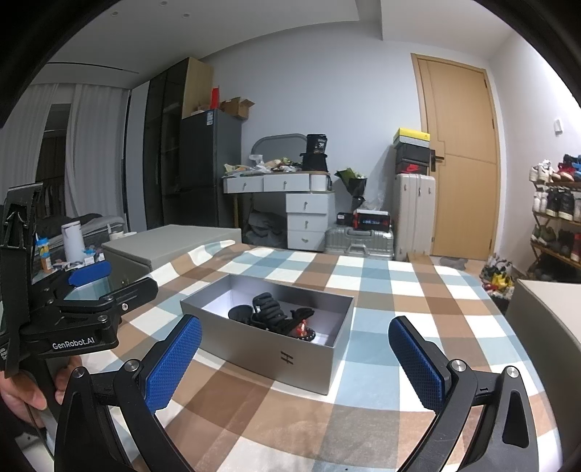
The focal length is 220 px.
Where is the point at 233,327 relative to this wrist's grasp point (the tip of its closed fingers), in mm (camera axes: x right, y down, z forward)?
(-62, 37, 74)

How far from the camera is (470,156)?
1542 millimetres

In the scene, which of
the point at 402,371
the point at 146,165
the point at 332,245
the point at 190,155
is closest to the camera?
the point at 402,371

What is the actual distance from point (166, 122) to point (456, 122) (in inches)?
123.91

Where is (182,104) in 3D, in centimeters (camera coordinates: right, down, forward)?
(-124.9, -162.5, 183.7)

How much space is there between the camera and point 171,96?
73.62 inches

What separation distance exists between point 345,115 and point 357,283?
1998 mm

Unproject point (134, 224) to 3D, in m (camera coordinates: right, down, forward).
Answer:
(-2.279, -0.381, 2.544)

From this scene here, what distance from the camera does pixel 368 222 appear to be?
141.4 centimetres

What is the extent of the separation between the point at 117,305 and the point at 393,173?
7.165ft

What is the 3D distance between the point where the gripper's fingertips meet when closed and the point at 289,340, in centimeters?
6.3

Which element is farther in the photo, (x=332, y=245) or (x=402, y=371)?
(x=332, y=245)

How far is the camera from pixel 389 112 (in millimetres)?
1696

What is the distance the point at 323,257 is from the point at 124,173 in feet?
10.60

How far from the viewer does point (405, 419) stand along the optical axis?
0.14 metres

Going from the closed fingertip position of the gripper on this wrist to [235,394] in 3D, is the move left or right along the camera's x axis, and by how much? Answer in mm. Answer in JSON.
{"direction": "left", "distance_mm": 60}

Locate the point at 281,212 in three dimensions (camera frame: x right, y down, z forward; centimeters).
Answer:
(-14.4, -39.4, 224.6)

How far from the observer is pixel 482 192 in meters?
1.59

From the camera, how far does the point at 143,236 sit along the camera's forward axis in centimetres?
65.9

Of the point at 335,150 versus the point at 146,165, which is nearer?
the point at 335,150

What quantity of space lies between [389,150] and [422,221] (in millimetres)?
814

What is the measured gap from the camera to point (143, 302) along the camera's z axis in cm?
13.8

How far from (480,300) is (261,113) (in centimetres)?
247.2

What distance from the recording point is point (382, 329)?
0.928ft

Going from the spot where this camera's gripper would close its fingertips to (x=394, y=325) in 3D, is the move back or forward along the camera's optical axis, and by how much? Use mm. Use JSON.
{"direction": "back", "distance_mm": 32}

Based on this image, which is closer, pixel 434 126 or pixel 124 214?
pixel 434 126

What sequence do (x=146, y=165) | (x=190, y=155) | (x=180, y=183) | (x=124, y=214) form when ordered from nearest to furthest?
(x=190, y=155)
(x=180, y=183)
(x=146, y=165)
(x=124, y=214)
